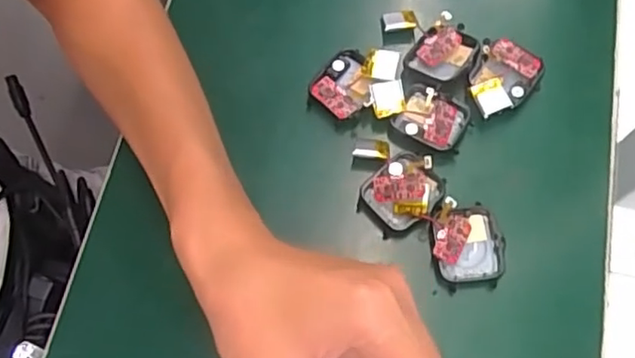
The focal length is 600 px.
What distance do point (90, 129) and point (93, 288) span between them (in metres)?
1.024

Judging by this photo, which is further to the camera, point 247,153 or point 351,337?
point 247,153

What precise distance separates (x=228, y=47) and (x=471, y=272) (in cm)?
20.7

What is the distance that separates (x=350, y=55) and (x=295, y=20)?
0.160 feet

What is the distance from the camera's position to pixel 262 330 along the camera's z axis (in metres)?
0.255

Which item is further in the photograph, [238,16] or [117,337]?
[238,16]

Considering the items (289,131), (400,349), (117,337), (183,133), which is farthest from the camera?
(289,131)

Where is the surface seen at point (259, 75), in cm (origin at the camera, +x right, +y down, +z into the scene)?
(-3.7, -6.7, 38.6)

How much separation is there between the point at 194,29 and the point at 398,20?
134 millimetres

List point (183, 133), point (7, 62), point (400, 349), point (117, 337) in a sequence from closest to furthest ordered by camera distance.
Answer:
1. point (400, 349)
2. point (183, 133)
3. point (117, 337)
4. point (7, 62)

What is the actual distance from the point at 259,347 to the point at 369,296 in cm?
5.2

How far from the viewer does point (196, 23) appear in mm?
396

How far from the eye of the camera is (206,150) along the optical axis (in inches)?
12.14

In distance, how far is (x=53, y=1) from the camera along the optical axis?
0.353 meters

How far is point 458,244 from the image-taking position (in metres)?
0.336

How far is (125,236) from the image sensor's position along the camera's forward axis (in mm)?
356

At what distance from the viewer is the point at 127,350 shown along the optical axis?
33.7 cm

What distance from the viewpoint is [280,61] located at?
0.390 meters

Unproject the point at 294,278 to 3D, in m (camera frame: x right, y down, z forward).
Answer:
(-0.010, 0.042, 0.257)

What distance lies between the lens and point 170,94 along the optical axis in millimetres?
324

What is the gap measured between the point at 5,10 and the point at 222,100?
1.050 metres

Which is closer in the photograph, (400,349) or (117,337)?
(400,349)

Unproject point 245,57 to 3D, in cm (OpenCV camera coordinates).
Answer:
(-4.7, -7.9, 38.9)
